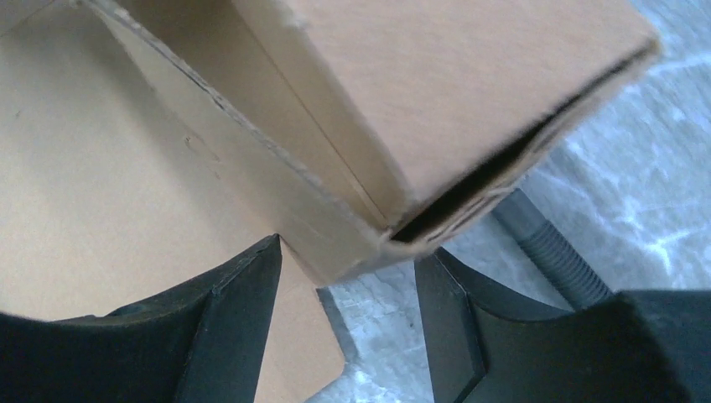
| jaw tip to the box at (124, 220) distance | 17 cm |
| the dark ribbed hose at (549, 251) distance along gripper axis | 4 cm |
| the dark ribbed hose at (549, 251) horizontal offset from tool tip | right: 12 cm |
